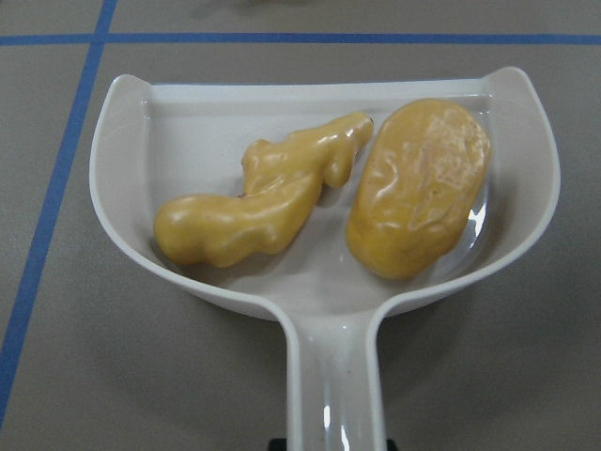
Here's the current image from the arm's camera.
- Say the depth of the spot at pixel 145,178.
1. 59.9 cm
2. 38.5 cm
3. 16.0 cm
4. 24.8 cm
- 4.
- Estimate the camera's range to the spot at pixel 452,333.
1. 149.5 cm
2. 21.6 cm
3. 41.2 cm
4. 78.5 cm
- 2.
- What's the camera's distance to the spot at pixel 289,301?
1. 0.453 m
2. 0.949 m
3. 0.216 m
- 3.
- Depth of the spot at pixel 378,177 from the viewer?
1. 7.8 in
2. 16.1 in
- 1.
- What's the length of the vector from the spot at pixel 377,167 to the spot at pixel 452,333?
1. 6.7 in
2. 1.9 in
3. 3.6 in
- 3.
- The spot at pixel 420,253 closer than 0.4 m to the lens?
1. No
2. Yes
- 2.
